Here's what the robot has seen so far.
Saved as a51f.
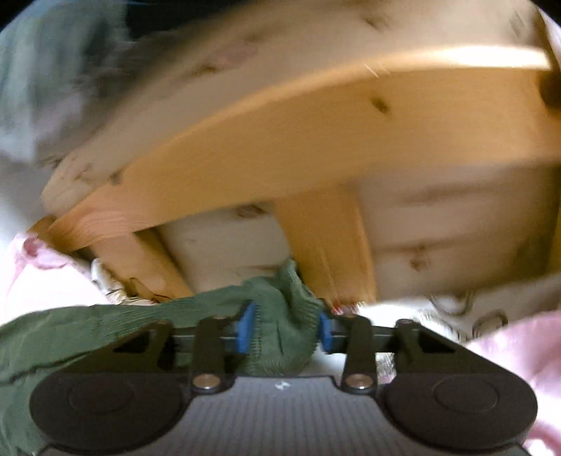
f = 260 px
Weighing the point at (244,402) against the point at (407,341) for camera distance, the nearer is the point at (244,402).
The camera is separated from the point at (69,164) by 18.1 centimetres.
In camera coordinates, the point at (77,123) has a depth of 15.7 centimetres.
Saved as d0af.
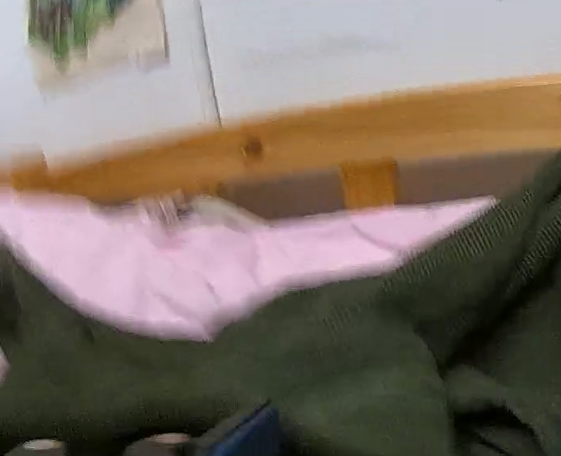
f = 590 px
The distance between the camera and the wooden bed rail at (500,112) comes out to 44.1 centimetres.
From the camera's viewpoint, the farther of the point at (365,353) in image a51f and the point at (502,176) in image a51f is the point at (502,176) in image a51f.
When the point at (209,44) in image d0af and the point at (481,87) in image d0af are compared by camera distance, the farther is the point at (209,44) in image d0af.
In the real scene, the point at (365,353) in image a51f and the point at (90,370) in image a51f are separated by 7.7 centimetres, point to point.
